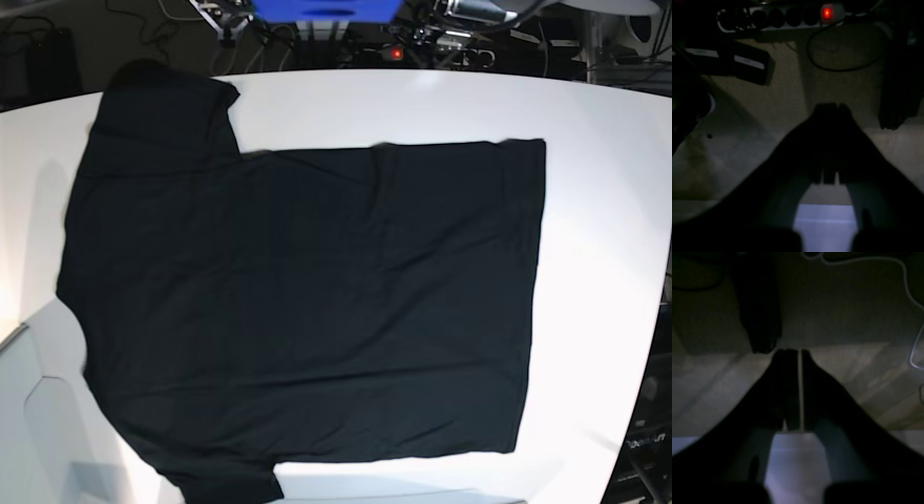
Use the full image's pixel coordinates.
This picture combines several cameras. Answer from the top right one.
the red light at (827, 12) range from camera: 431 millimeters
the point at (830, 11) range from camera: 430 millimeters
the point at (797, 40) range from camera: 598 millimeters
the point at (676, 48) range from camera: 616 millimeters
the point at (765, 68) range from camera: 654 millimeters
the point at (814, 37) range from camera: 583 millimeters
